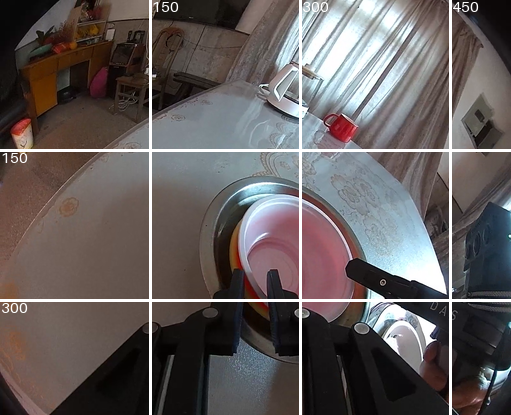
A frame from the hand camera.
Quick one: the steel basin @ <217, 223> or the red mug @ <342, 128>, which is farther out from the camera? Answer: The red mug is the more distant one.
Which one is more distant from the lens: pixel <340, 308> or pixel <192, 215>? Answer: The farther one is pixel <192, 215>.
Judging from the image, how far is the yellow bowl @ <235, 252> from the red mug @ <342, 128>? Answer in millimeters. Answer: Just about 658 millimeters.
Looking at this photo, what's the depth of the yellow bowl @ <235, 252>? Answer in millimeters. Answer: Roughly 131 millimeters from the viewpoint.
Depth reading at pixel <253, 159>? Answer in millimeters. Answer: Roughly 305 millimeters.
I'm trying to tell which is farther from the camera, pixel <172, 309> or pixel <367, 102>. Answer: Pixel <367, 102>, by depth.
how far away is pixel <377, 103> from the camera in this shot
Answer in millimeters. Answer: It's roughly 1260 millimeters from the lens.
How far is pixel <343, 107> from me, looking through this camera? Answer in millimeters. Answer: I'd estimate 1425 millimeters.
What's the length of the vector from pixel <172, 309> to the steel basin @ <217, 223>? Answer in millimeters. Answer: About 80 millimeters apart.
